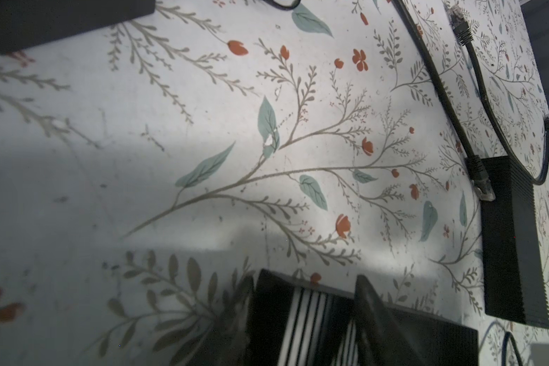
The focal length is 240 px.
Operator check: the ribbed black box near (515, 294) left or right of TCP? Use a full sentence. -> To center on the ribbed black box near (515, 294), the arm must translate right.
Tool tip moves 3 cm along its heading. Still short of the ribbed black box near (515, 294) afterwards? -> yes
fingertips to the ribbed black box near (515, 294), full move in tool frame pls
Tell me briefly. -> Shift 17.8 cm right, 9.8 cm down and 6.4 cm forward.
